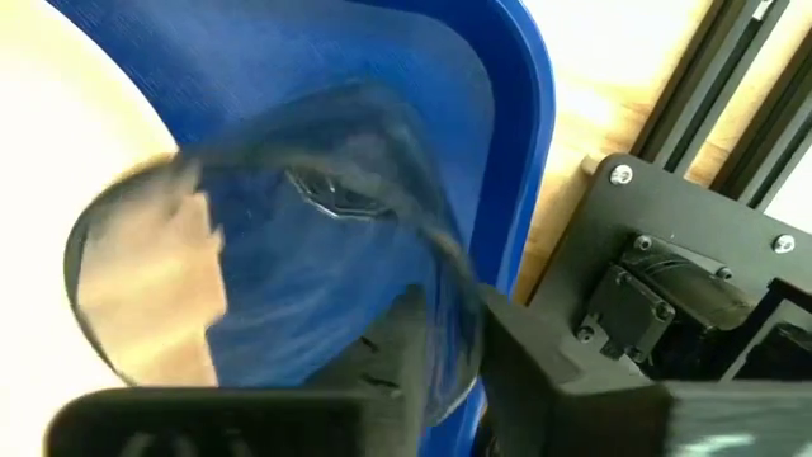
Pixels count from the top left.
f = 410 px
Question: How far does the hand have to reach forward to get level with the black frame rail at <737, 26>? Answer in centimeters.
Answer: 10 centimeters

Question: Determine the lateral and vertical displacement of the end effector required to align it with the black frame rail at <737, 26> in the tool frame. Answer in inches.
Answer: right by 5 inches, then up by 3 inches

